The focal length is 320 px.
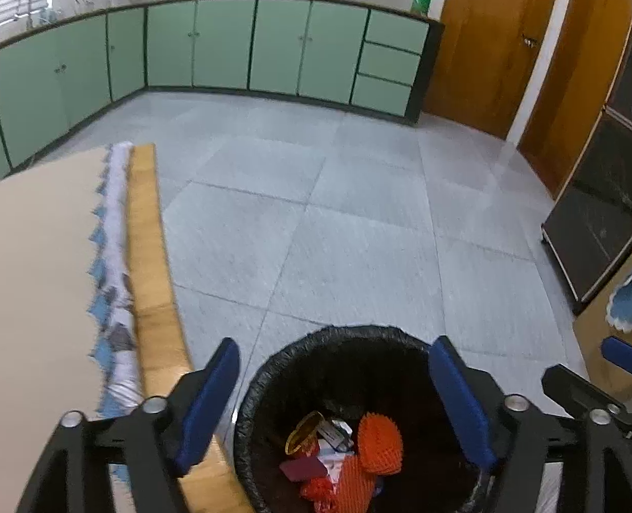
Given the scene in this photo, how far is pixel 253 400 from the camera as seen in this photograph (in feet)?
1.133

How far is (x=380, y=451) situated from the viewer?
42.2 centimetres

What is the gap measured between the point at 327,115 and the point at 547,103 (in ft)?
6.004

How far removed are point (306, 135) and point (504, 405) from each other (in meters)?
1.695

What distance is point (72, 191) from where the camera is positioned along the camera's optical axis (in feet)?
0.852

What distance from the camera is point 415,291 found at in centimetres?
90.7

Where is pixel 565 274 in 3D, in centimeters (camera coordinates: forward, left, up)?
(98.4, -101.2, -7.4)

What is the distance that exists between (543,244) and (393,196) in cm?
78.2

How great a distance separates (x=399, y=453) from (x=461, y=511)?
0.175m

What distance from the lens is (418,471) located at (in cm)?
39.9

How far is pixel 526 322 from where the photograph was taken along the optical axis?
86.0cm

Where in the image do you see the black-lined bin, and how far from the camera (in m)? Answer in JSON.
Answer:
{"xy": [253, 421], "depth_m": 0.327}

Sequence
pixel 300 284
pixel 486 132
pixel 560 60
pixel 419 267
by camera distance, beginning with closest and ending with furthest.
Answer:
pixel 300 284 < pixel 419 267 < pixel 560 60 < pixel 486 132

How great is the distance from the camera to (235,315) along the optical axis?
776mm

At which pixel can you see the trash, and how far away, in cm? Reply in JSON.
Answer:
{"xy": [350, 466], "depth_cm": 43.1}

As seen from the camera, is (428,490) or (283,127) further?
(283,127)

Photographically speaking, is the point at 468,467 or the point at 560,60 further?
the point at 560,60

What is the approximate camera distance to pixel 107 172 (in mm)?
286

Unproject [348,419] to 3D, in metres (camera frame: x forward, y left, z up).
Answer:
(0.490, -0.054, -0.283)

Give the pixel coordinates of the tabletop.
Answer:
[1,292]
